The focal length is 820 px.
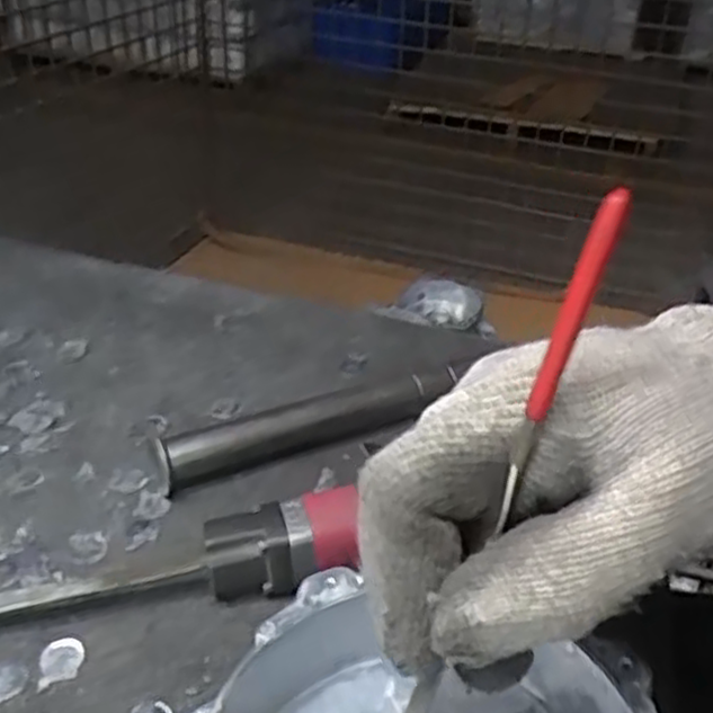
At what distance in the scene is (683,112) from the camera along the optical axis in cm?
154.1

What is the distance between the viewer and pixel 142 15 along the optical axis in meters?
1.606

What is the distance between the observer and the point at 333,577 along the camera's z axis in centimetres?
27.5

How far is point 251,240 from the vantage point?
1.930m

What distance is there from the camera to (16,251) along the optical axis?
551 millimetres

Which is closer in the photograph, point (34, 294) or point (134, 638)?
point (134, 638)

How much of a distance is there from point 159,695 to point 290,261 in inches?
65.36

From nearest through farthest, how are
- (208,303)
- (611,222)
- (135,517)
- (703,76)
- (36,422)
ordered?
1. (611,222)
2. (135,517)
3. (36,422)
4. (208,303)
5. (703,76)

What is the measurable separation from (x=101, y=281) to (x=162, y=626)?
255 millimetres

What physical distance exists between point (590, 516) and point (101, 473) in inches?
9.40

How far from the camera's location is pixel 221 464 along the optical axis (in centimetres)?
36.9

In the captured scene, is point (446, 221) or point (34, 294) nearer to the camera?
point (34, 294)

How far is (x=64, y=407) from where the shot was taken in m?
0.412

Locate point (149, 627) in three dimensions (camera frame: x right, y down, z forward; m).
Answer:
(-0.075, 0.099, 0.311)

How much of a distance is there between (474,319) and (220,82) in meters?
1.204

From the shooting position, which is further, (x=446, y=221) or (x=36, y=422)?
(x=446, y=221)

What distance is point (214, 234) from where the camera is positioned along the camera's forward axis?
6.250 ft

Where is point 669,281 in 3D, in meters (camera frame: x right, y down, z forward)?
(0.740, -0.178, 1.874)

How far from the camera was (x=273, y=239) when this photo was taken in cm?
194.3

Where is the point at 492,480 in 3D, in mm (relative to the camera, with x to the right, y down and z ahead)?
(37, 33, 220)

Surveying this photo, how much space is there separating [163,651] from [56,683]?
35 millimetres

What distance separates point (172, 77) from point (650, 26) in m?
1.046

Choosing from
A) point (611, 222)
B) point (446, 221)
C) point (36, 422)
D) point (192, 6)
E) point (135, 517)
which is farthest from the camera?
point (446, 221)
